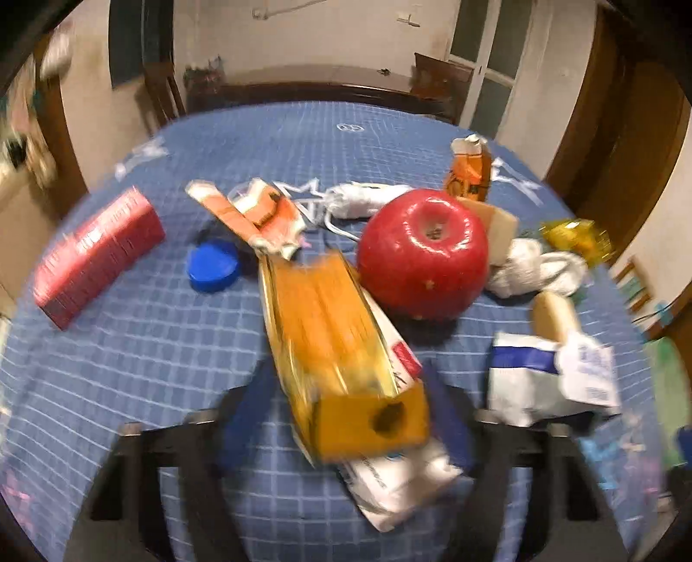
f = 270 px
the blue cap @ (212, 268) range from camera	16 cm
3D dist the orange-and-gold packet @ (328, 328) to the red apple @ (423, 251)	6 cm
the white wrapper @ (402, 480) camera depth	9 cm
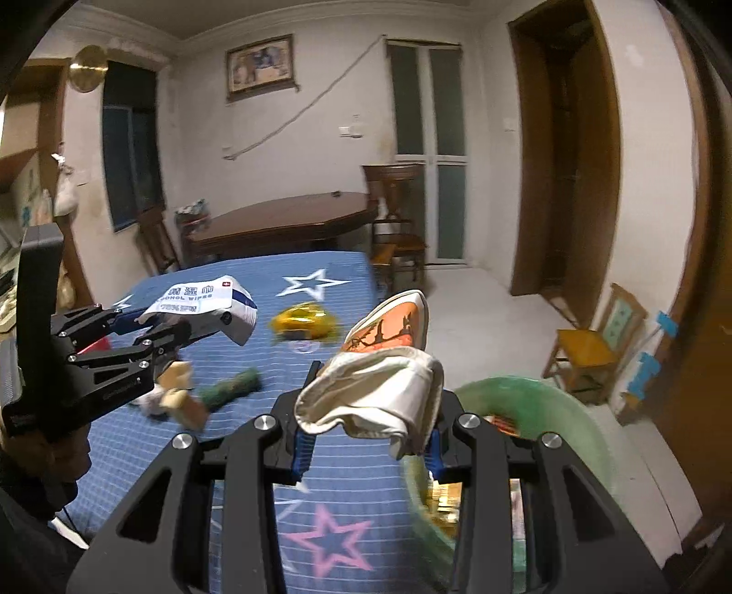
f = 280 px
the yellow wrapper @ (302, 320) range from camera	39 cm
3D dist the yellow wrapper @ (302, 320) to the crushed paper cup @ (380, 388)	33 cm
the surface at (412, 533) camera depth	17 cm
